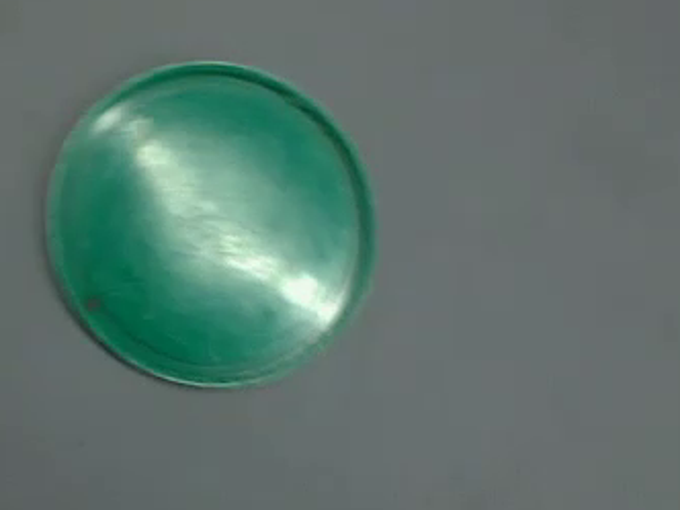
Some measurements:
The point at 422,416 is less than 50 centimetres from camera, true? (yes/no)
yes
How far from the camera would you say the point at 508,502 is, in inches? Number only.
13.7
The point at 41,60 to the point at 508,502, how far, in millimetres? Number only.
176
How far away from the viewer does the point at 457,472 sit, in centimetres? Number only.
34.6
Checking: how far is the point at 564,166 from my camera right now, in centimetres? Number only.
36.0
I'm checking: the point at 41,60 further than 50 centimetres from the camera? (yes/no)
no
